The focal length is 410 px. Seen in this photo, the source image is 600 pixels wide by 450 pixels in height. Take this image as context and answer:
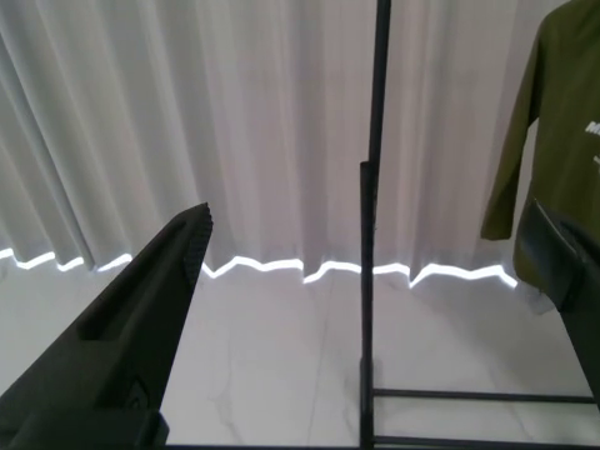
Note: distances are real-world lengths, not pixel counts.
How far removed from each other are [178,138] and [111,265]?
64.5 centimetres

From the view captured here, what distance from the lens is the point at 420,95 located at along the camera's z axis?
1253 mm

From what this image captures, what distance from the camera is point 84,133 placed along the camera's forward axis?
4.740 feet

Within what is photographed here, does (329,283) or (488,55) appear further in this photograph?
(329,283)

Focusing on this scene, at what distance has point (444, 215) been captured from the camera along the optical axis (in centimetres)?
146.8

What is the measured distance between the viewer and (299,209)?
1.497 m

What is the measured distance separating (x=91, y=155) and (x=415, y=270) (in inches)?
49.43

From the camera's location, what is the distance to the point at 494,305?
1.390 metres

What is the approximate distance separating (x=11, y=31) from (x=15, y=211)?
0.696 meters

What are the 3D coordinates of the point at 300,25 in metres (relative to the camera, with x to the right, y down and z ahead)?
(0.004, -0.590, 1.206)

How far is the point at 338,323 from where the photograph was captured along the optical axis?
1386 mm

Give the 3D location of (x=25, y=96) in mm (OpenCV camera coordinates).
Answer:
(-879, -413, 1380)

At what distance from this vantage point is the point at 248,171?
1.501 meters

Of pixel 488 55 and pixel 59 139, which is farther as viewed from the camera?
pixel 59 139

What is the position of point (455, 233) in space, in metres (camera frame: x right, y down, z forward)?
(0.590, 0.031, 1.499)

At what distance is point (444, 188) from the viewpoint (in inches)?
55.48

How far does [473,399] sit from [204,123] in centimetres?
120.3

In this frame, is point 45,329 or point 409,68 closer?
point 409,68

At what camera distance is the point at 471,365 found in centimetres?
120.1

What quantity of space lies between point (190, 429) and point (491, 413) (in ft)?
2.655

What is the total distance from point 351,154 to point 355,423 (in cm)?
84.3
